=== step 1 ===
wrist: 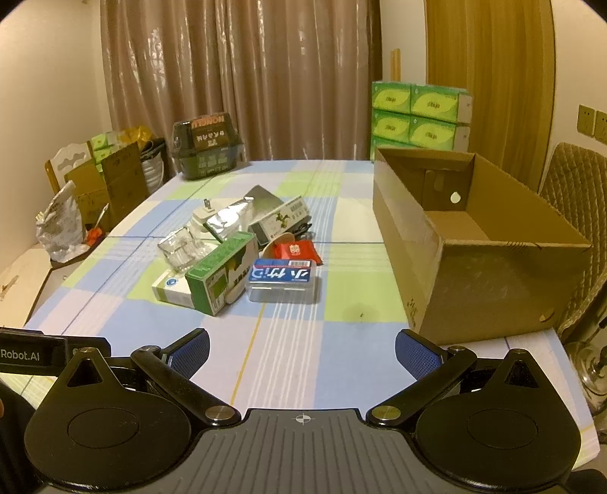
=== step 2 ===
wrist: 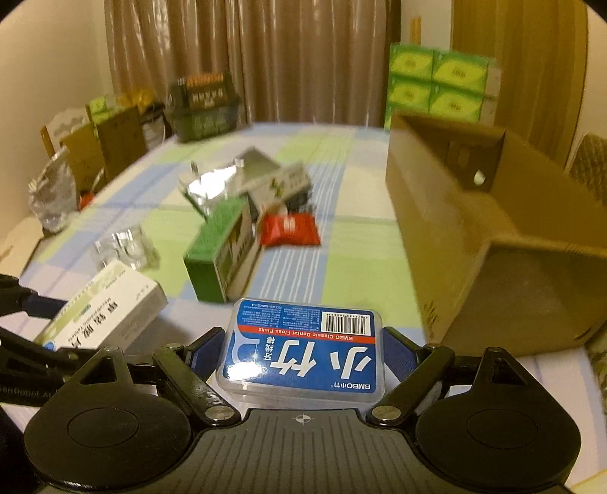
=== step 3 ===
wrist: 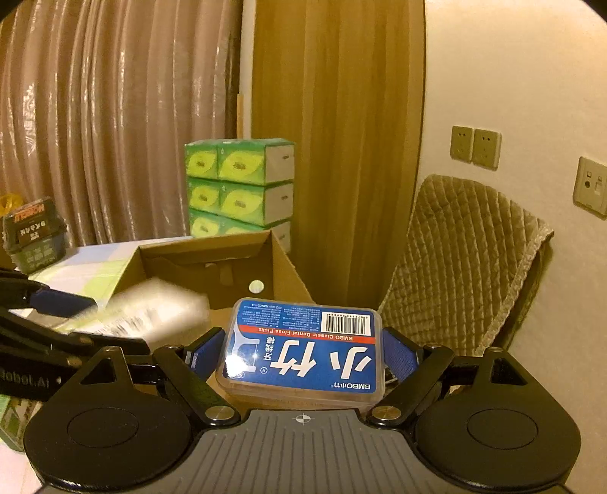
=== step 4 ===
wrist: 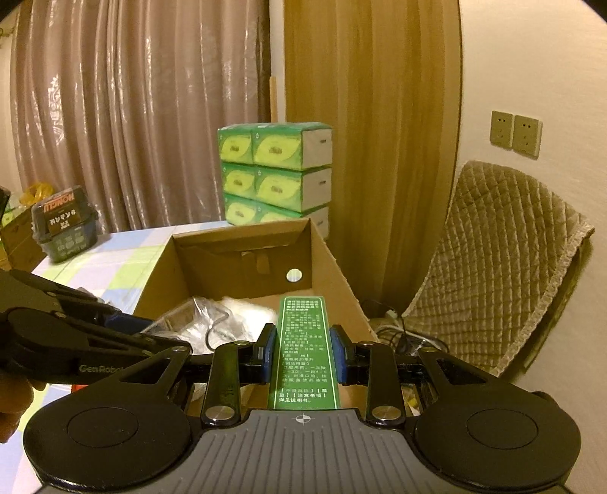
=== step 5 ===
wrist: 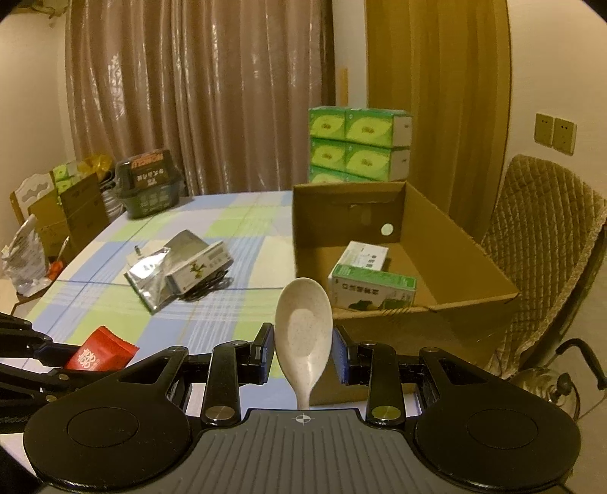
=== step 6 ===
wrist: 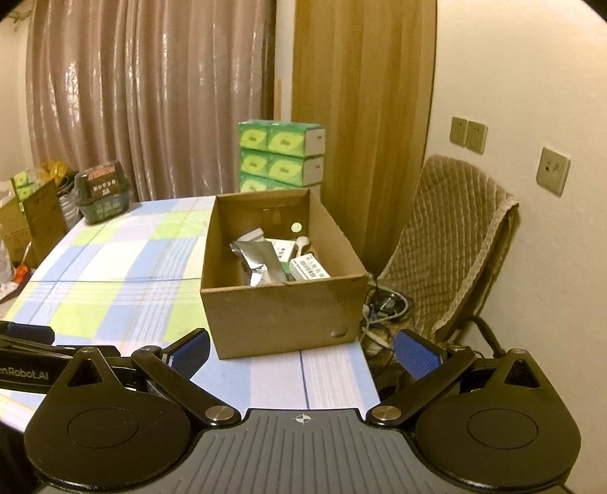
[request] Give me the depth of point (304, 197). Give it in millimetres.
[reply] 628 mm
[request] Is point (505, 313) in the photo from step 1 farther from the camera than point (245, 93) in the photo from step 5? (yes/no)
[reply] No
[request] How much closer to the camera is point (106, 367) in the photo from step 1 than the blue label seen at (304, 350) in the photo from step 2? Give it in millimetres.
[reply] 56 mm
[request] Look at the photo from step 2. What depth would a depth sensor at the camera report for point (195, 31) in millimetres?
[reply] 1103 mm
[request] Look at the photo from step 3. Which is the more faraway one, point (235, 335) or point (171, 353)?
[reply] Point (235, 335)
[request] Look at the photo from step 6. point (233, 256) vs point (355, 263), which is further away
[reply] Point (233, 256)
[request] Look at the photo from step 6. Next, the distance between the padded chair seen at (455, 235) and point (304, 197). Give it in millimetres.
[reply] 454 mm
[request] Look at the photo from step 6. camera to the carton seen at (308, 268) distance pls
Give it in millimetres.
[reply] 456 mm
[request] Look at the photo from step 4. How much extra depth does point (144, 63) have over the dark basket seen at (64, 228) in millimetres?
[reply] 515 mm
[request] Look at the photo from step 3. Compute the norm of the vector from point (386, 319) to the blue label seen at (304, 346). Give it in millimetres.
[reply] 820 mm
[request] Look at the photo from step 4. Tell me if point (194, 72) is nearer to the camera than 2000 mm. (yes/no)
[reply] Yes
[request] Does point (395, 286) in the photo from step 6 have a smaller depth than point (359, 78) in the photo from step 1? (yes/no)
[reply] Yes
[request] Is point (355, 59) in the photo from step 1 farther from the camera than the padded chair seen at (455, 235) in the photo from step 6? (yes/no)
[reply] Yes
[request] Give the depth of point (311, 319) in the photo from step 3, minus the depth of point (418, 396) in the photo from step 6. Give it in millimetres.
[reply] 71 mm
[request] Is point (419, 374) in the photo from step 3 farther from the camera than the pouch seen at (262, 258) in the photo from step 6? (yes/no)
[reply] No
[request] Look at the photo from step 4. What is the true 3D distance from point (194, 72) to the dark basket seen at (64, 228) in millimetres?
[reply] 1096 mm
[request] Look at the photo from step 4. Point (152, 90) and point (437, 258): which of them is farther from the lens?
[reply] Point (152, 90)
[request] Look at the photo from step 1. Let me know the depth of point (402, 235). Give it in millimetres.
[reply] 326 mm
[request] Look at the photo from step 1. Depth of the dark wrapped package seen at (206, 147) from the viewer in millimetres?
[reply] 703 mm
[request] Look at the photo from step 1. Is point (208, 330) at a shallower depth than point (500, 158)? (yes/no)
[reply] Yes
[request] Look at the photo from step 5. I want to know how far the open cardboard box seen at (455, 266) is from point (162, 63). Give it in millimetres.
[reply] 1725 mm
